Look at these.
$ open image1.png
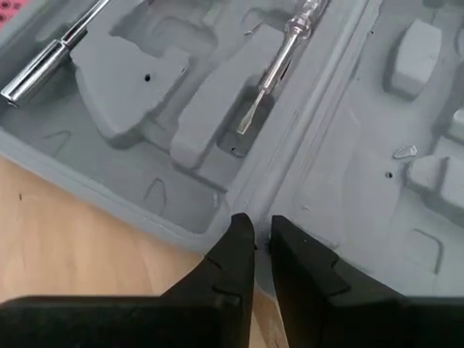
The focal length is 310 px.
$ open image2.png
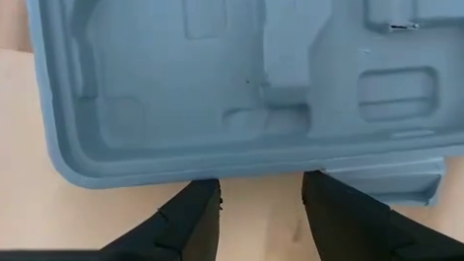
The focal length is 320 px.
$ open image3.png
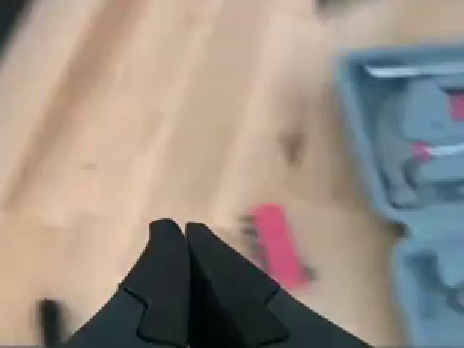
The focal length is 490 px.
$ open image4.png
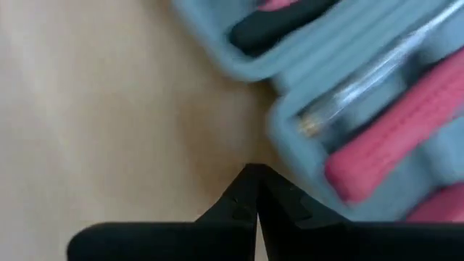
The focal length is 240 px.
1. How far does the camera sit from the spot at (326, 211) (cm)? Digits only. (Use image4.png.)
6.3
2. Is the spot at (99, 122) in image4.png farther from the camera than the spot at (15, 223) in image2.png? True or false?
false
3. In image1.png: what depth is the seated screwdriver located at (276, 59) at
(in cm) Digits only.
14.5
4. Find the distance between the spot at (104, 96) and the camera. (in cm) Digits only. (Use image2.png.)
11.2
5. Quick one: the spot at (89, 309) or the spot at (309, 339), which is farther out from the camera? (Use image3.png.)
spot at (89, 309)
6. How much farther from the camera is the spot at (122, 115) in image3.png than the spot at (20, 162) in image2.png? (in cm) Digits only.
22.0
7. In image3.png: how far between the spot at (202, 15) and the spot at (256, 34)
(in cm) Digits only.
4.4
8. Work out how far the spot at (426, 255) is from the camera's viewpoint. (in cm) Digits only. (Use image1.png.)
13.1
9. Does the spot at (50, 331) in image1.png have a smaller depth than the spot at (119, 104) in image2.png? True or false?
true
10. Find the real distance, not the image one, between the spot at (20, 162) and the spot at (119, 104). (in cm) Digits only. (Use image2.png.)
4.3
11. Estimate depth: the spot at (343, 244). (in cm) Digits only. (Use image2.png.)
7.7
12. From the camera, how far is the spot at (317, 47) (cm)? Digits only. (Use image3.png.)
38.0
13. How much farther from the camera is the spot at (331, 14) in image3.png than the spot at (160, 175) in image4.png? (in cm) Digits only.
30.1
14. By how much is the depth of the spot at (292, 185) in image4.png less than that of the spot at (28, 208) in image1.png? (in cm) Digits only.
5.0
